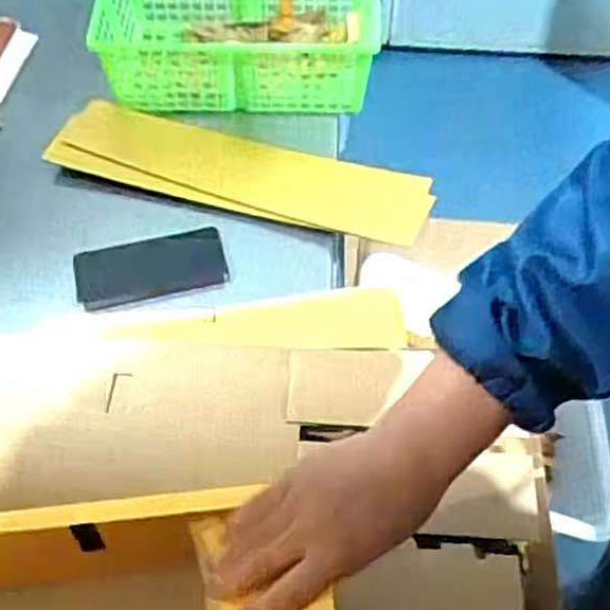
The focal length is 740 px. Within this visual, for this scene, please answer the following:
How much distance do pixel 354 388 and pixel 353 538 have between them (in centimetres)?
19.7

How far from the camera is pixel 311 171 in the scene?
36.18 inches

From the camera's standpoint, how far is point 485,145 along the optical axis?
188.8 centimetres

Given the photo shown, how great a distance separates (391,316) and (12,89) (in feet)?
1.88

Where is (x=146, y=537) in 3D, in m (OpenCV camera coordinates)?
(-0.106, 0.156, 0.481)

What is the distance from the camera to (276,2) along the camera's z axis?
3.531 ft

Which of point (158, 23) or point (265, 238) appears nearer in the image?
point (265, 238)

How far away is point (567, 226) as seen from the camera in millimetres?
402

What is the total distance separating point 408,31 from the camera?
2152mm

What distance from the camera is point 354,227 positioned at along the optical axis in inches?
39.94

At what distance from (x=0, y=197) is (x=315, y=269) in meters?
0.40

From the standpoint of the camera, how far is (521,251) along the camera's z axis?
1.375 ft

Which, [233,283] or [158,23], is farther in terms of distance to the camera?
[158,23]

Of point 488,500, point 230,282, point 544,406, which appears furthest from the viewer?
point 230,282

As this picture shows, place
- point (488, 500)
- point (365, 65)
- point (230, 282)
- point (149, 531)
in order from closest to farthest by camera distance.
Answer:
1. point (149, 531)
2. point (488, 500)
3. point (230, 282)
4. point (365, 65)

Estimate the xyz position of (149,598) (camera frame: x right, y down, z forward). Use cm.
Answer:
(-12.5, 23.6, 57.0)

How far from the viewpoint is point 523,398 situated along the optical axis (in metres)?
0.41

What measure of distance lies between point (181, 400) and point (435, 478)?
253 mm

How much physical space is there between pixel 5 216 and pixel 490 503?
669 mm

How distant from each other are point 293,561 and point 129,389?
24.5 cm

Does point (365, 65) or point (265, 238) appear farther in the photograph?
point (365, 65)

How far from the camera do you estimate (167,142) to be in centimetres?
87.1

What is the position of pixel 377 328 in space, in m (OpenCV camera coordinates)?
(0.075, 0.027, 0.777)
